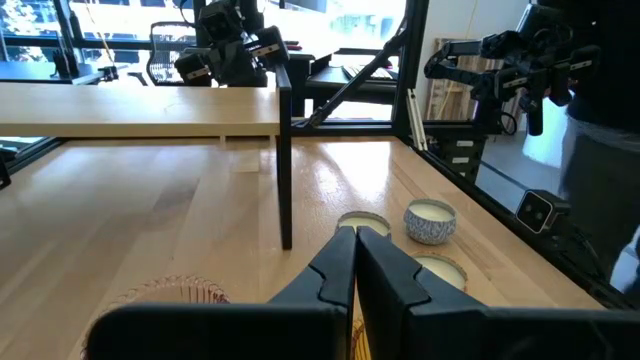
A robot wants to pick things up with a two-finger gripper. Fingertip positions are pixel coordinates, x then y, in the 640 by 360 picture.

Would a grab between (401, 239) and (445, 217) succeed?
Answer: Yes

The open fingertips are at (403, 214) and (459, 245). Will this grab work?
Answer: Yes

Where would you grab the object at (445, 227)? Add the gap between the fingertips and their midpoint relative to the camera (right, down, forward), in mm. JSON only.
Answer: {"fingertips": [[394, 221], [461, 237]], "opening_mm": 81, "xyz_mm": [129, 58, 402]}

